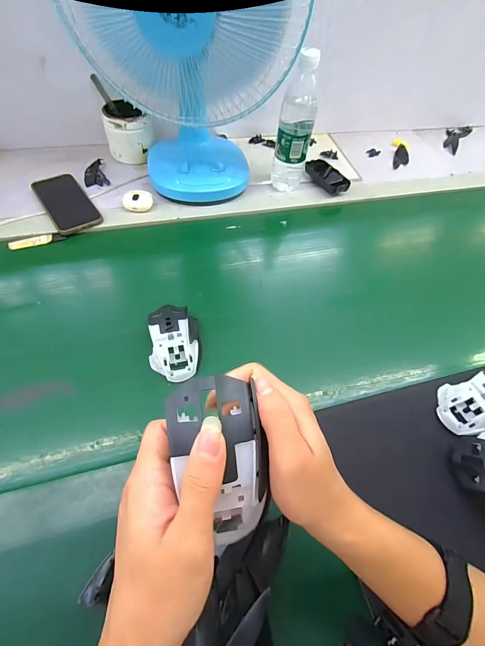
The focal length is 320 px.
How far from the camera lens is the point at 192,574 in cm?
15.8

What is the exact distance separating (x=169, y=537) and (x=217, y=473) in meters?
0.038

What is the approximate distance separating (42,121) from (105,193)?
9.59 inches

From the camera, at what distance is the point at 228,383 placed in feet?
0.694

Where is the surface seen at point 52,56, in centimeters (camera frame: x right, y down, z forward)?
(-36.8, -51.7, 61.7)

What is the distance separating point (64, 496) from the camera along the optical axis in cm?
33.0

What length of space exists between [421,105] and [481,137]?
187 millimetres

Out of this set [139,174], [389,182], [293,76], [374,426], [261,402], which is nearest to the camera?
[261,402]

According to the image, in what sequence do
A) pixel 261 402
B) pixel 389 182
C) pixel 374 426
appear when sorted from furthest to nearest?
pixel 389 182 → pixel 374 426 → pixel 261 402

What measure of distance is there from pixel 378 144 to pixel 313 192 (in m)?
0.285

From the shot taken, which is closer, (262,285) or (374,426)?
(374,426)

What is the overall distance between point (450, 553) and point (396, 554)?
0.177 feet

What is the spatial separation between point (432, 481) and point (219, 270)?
0.666m

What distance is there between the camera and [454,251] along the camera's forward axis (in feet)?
6.547

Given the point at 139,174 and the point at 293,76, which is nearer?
the point at 293,76

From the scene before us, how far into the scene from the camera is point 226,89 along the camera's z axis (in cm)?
55.1

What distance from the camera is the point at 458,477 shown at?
14.42 inches

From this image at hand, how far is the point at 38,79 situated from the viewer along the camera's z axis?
63.2cm

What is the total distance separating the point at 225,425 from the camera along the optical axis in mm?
199

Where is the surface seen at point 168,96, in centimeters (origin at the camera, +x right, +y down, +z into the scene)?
(-12.9, -39.3, 55.1)

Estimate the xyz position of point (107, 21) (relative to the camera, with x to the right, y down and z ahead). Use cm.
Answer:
(-19.3, -43.4, 45.8)

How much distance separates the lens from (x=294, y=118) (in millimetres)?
556
